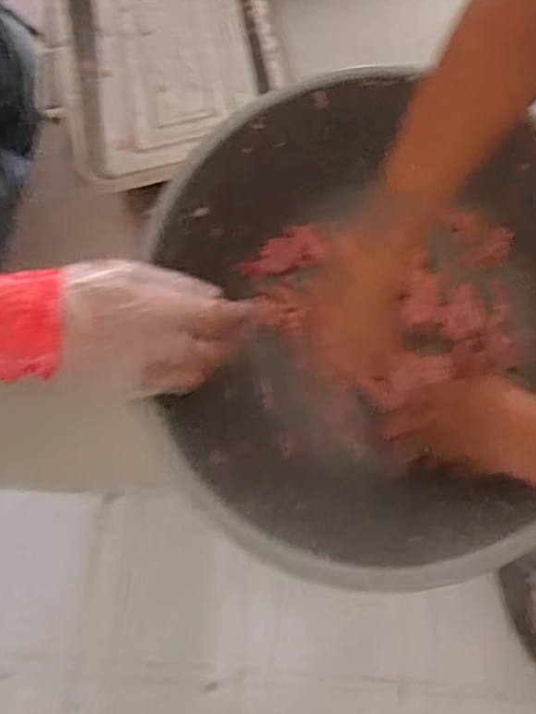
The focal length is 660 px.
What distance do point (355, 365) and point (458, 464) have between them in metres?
0.144

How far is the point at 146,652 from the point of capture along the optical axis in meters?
1.477

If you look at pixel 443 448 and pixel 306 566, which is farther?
pixel 443 448

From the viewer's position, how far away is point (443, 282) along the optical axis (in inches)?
24.28

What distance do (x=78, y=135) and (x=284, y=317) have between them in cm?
26.3

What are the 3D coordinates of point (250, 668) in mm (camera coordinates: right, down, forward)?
(-5, 538, 1467)

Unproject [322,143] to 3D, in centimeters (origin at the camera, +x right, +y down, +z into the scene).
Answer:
(4.6, -18.9, 55.7)

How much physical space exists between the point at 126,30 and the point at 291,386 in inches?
15.98

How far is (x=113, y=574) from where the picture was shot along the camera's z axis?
147.6 centimetres

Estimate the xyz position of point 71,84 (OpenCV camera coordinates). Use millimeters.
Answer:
(-187, -263, 627)

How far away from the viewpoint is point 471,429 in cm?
50.8

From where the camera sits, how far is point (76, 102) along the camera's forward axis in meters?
0.633

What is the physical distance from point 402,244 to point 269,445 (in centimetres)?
21.4

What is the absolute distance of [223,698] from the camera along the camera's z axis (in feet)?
4.831

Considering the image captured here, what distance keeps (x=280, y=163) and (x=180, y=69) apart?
0.646ft

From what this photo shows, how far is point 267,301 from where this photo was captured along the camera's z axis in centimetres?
63.8

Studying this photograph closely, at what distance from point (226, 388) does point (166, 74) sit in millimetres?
325

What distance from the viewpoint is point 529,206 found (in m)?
0.583

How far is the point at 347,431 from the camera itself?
2.050 feet
